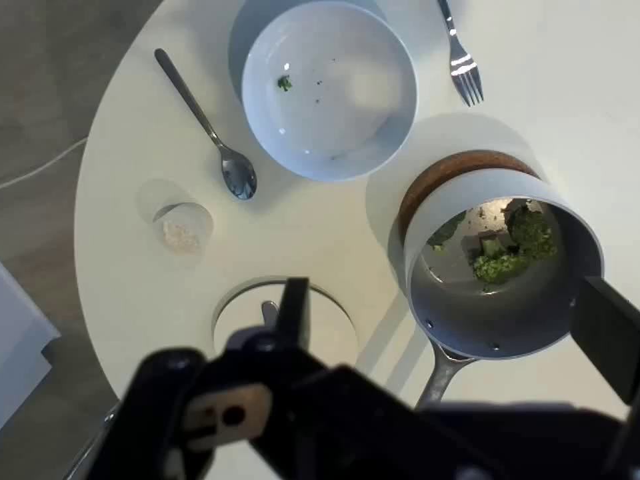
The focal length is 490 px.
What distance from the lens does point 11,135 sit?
1.397 m

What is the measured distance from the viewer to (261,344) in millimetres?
115

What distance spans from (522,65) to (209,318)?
51.3 centimetres

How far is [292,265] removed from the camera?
2.133 ft

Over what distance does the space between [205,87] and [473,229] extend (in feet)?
1.160

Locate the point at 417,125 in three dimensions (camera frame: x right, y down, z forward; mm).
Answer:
(111, -131, 552)

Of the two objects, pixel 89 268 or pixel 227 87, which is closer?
pixel 227 87

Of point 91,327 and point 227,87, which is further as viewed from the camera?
point 91,327

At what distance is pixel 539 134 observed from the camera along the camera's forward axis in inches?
21.43

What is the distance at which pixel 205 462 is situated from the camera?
0.112m

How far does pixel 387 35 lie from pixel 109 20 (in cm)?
103.4

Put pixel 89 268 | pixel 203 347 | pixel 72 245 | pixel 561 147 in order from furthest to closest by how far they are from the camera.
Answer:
pixel 72 245 → pixel 203 347 → pixel 89 268 → pixel 561 147

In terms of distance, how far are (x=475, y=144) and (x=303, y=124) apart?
0.655 feet

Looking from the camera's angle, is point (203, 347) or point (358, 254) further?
point (203, 347)

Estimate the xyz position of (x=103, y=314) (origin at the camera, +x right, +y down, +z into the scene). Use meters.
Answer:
(-0.308, 0.106, 0.715)

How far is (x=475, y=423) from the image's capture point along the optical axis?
9.0cm

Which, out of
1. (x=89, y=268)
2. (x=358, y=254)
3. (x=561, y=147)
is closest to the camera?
(x=561, y=147)

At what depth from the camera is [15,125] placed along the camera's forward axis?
1.384 meters

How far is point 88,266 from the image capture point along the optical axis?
0.680 m

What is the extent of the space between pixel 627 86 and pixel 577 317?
0.481 m

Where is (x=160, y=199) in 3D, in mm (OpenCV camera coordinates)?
(-199, -51, 625)

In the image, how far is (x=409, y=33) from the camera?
512 millimetres

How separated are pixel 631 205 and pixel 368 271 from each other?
0.332 m
